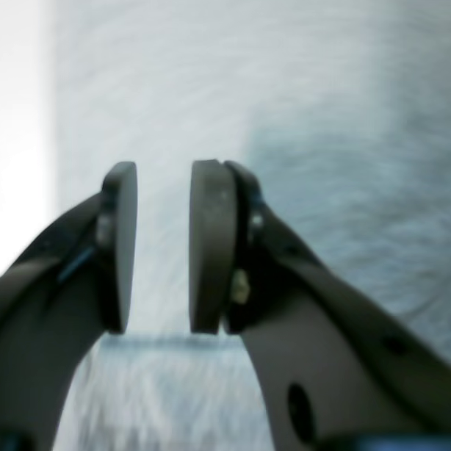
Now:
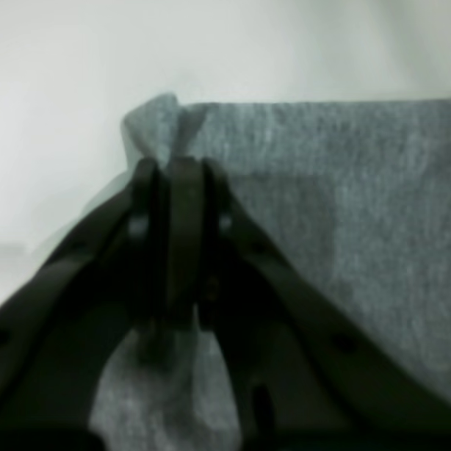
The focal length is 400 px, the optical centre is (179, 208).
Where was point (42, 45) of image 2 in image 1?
out of view
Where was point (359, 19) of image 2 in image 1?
out of view
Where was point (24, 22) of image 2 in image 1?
out of view
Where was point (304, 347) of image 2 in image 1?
on the gripper
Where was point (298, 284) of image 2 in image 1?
on the gripper
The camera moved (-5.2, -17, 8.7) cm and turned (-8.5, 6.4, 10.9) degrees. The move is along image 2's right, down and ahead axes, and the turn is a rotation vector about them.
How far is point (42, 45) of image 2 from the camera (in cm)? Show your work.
Same point in image 1: out of view, so can't triangulate
Estimated depth ≈ 11.1 cm
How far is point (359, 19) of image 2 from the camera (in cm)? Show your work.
Same point in image 1: out of view, so can't triangulate
Estimated depth ≈ 12.1 cm
